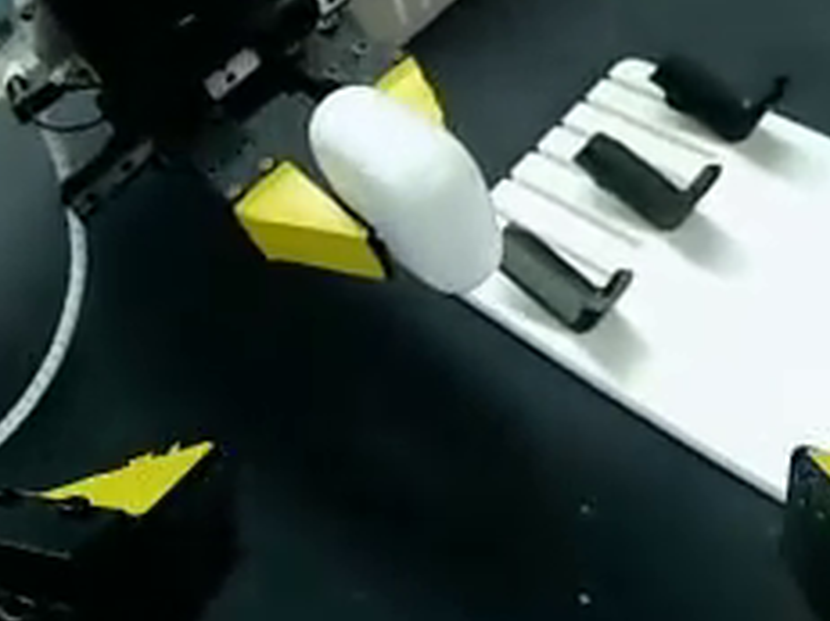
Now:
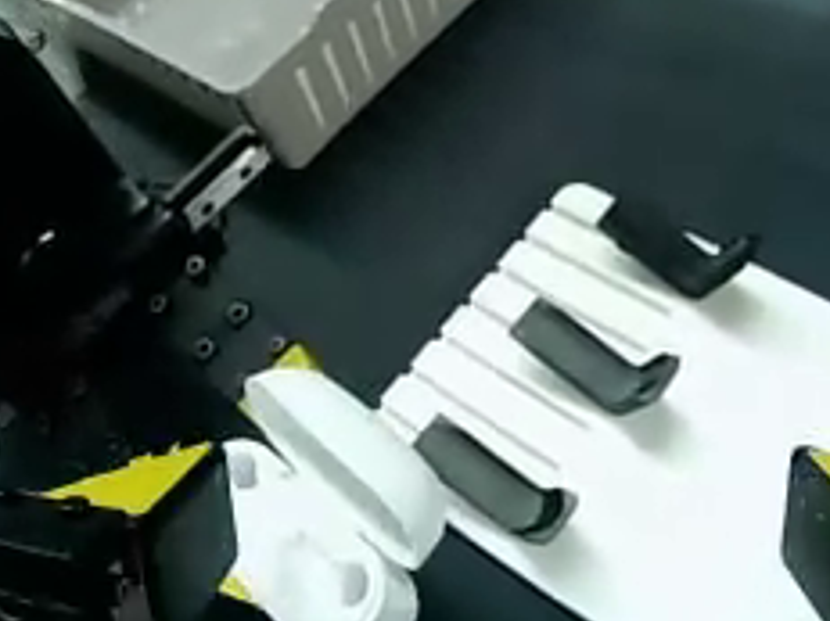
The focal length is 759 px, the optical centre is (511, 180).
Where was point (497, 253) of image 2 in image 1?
[560, 113]
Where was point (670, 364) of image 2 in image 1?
[712, 172]
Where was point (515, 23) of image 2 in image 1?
out of view
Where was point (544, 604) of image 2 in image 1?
[592, 393]
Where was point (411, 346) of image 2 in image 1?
hidden
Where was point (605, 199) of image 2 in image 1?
[653, 66]
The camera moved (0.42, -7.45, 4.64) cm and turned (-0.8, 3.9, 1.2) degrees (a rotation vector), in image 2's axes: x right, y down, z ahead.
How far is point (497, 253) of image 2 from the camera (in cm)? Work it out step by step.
Match in image 1: (560, 113)
Lens distortion: small
Without the rotation = (560, 113) rotated by (0.8, -3.9, -1.2) degrees = (507, 102)
Parallax in y = 102 − 253 = -151 px
Pixels from centre = 102 − 180 = -78 px
Depth = (focal length × move down − pixels from centre × move ahead) ÷ parallax = (759 × (-7.45) − (-78) × 4.64) ÷ (-151) = (-5654.55 − (-361.92)) ÷ (-151) = -5292.63 ÷ (-151) = 35.1 cm
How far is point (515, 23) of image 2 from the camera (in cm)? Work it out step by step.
Match in image 1: out of view, so can't triangulate
Estimated depth ≈ 46.4 cm
